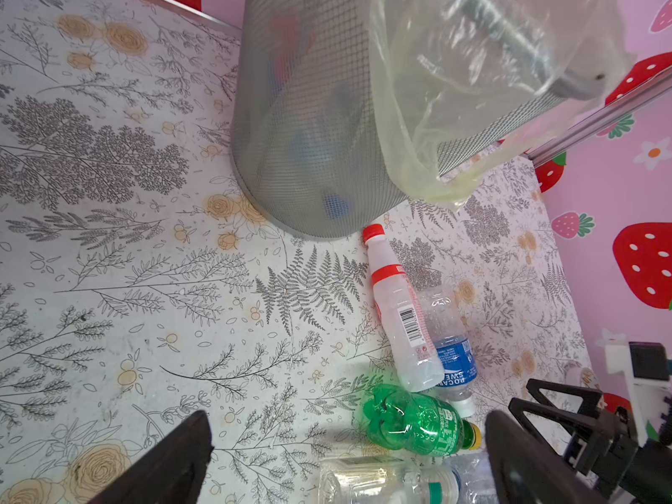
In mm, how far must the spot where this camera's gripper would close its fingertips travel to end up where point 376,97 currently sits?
140

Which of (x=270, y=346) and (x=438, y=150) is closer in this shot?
(x=438, y=150)

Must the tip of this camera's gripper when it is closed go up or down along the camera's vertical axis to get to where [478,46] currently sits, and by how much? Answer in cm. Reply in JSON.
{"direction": "up", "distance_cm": 13.1}

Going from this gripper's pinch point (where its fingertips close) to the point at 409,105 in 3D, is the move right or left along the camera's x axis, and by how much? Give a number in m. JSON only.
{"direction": "right", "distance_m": 0.032}

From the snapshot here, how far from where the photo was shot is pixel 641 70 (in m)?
0.560

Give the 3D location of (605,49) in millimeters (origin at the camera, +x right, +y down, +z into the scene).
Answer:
(111, -77, 113)

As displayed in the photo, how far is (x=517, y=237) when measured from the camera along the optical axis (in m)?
0.605

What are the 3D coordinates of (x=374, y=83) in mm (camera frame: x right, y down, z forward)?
(19, -75, 137)

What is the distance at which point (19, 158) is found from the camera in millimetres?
267

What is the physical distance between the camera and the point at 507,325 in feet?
1.657

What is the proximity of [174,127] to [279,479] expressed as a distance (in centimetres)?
37.2

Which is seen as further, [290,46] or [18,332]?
[18,332]

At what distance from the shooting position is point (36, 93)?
288 mm

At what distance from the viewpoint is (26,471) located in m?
0.210

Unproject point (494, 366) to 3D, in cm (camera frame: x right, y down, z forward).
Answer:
(27.0, 18.3, 45.7)

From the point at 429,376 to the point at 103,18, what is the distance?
527 millimetres

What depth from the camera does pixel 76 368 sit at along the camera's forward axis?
24.0 cm

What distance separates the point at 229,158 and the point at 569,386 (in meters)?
0.524

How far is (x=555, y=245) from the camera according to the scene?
2.422 ft

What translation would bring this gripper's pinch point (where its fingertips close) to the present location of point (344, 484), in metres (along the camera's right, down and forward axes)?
(0.004, 0.153, 0.169)

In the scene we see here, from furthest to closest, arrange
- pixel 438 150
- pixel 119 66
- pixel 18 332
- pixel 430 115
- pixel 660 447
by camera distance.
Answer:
pixel 119 66, pixel 660 447, pixel 18 332, pixel 438 150, pixel 430 115

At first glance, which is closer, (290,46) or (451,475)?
(290,46)

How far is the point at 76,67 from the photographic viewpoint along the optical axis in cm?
31.1

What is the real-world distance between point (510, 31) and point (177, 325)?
0.315 m

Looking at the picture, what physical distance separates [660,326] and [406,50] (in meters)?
0.816

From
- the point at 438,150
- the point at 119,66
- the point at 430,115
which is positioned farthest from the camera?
the point at 119,66

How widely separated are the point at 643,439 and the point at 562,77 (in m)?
0.344
